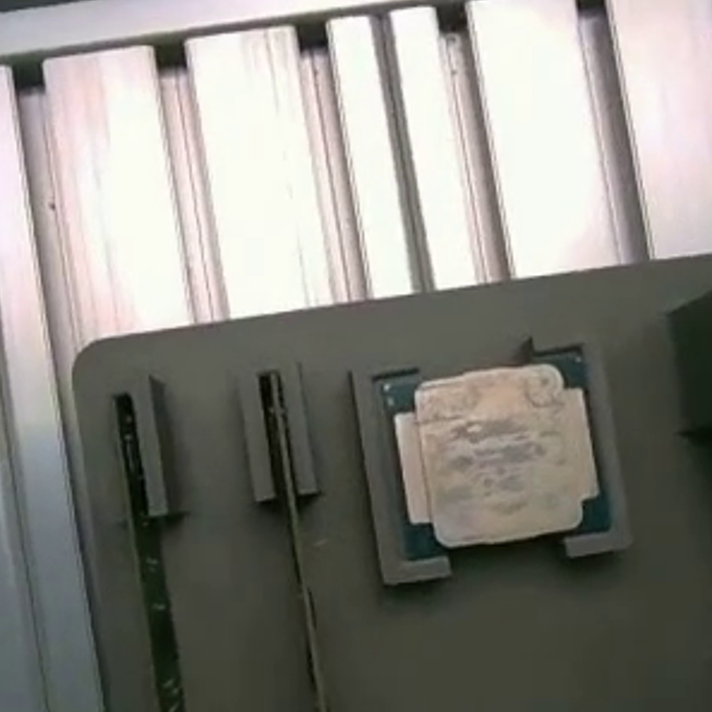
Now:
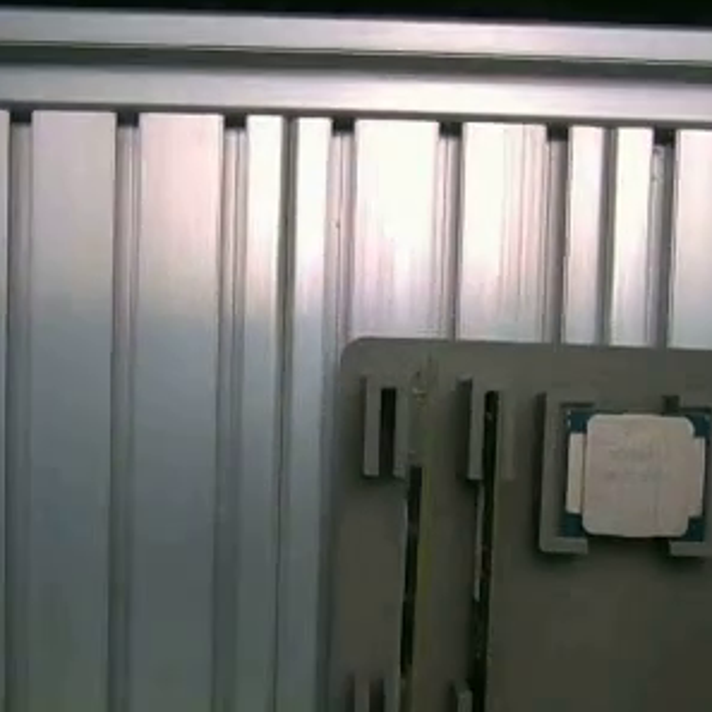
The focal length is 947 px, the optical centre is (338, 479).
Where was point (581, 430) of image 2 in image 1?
[408, 407]
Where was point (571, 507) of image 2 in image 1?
[416, 515]
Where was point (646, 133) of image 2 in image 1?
[426, 14]
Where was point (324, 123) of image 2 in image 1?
[2, 74]
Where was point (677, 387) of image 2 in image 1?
[528, 326]
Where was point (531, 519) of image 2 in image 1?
[366, 544]
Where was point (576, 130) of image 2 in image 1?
[335, 27]
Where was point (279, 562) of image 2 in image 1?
[38, 669]
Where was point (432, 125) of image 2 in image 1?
[145, 53]
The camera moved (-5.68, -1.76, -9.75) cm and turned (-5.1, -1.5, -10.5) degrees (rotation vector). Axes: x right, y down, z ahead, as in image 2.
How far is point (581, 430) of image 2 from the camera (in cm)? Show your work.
Same point in image 1: (408, 407)
Lens distortion: small
Corrected for the turn = (408, 407) rotated by (5.1, 1.5, 10.5) degrees = (454, 338)
Disparity in x = 454 - 581 = -127 px
Pixels from centre = 454 - 338 = 116 px
Depth = (focal length * move right - pixels from centre * move ahead) / disparity = (947 * (-5.68) - 116 * (-9.75)) / (-127) = (-5378.96 - (-1131)) / (-127) = -4247.96 / (-127) = 33.4 cm
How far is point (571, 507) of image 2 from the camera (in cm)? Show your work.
Same point in image 1: (416, 515)
Lens distortion: small
Corrected for the turn = (416, 515) rotated by (5.1, 1.5, 10.5) degrees = (441, 447)
Disparity in x = 441 - 571 = -130 px
Pixels from centre = 441 - 338 = 103 px
Depth = (focal length * move right - pixels from centre * move ahead) / disparity = (947 * (-5.68) - 103 * (-9.75)) / (-130) = (-5378.96 - (-1004.25)) / (-130) = -4374.71 / (-130) = 33.7 cm
